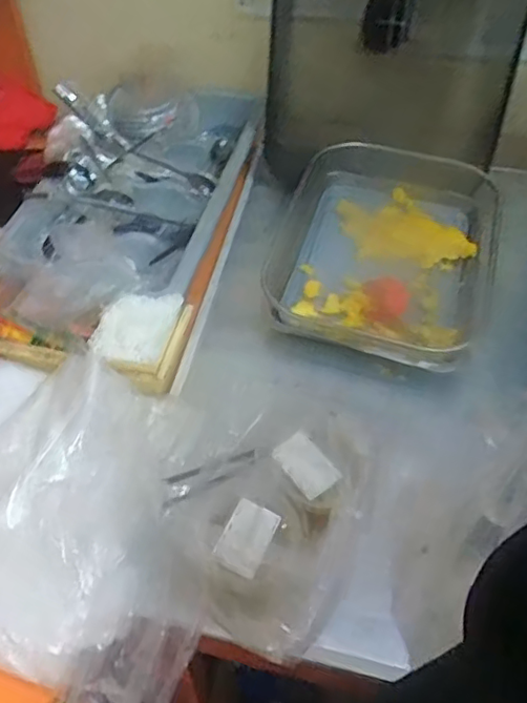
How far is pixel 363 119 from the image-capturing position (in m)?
1.002

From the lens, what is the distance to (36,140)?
1.046m

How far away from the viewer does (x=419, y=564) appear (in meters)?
0.634

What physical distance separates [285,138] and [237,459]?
672 mm

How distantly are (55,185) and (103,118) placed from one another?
181 mm

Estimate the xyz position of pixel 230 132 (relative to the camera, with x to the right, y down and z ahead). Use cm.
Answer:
(-5.7, -37.8, 104.8)

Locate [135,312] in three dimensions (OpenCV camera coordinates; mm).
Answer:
(-152, -46, 730)

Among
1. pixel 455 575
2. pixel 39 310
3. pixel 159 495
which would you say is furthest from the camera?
pixel 39 310

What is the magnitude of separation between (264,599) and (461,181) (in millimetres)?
635

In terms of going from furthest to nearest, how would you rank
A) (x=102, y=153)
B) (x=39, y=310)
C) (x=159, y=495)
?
(x=102, y=153), (x=39, y=310), (x=159, y=495)

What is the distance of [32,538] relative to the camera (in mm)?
603

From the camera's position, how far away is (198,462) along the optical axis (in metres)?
0.584

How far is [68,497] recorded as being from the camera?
609 millimetres

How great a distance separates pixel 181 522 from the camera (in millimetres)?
534

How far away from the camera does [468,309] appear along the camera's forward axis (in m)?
0.787

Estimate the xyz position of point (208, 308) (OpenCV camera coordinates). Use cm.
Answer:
(-7.4, -5.8, 82.6)

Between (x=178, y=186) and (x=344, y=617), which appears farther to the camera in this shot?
(x=178, y=186)

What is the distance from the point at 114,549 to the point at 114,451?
0.299ft

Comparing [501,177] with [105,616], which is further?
[501,177]

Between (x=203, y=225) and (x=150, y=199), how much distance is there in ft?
0.298

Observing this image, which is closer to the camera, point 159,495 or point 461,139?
point 159,495

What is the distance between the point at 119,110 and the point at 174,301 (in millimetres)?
472

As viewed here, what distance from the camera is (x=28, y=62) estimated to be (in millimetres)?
1071
